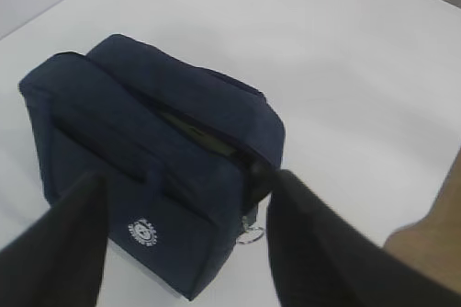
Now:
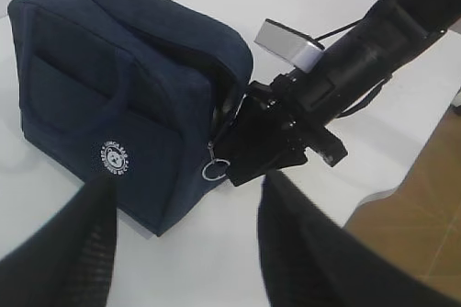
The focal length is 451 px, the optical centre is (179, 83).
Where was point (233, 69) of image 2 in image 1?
[265, 154]
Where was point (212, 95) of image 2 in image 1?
[244, 179]
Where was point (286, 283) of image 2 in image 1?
on the gripper
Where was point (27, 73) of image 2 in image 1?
[44, 148]
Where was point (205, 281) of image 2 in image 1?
out of view
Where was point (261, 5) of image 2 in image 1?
out of view
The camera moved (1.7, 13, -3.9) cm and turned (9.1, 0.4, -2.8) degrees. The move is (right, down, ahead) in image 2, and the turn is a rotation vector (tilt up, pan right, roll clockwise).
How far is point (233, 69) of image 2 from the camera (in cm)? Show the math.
In image 1: (265, 154)
Lens distortion: small
With the camera's turn undone = (265, 154) rotated by (-9.1, -0.4, 2.8) degrees = (260, 234)
Shift in y = 234 - 69 = 165 px
Pixels from centre = 234 - 83 = 151 px
Depth = (focal length · move down - pixels from centre · move ahead) / shift = (451 · 13 - 151 · (-3.9)) / 165 = (5863 - (-588.9)) / 165 = 6451.9 / 165 = 39.1 cm
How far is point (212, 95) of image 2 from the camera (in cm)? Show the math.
In image 1: (244, 179)
Lens distortion: small
With the camera's turn undone = (244, 179) rotated by (-9.1, -0.4, 2.8) degrees = (237, 260)
Shift in y = 260 - 95 = 165 px
Pixels from centre = 260 - 83 = 177 px
Depth = (focal length · move down - pixels from centre · move ahead) / shift = (451 · 13 - 177 · (-3.9)) / 165 = (5863 - (-690.3)) / 165 = 6553.3 / 165 = 39.7 cm
